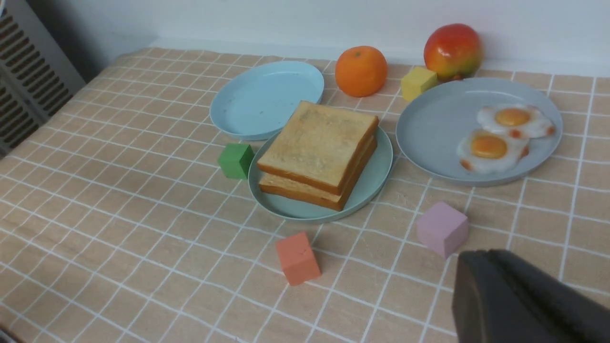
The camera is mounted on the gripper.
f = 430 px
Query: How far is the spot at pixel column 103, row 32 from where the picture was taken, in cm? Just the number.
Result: 106.0
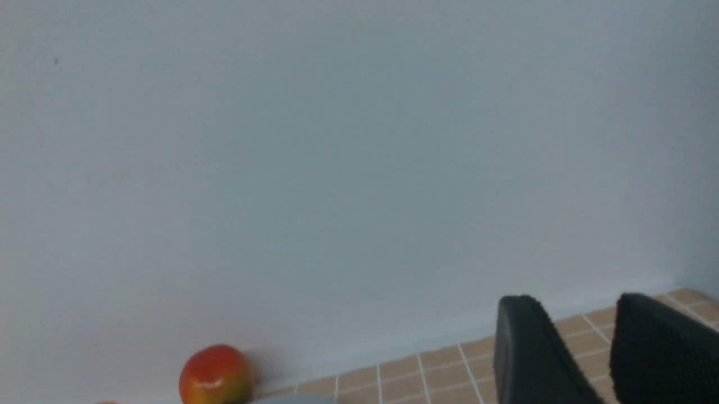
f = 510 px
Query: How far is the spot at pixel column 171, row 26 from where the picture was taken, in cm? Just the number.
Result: 51.6
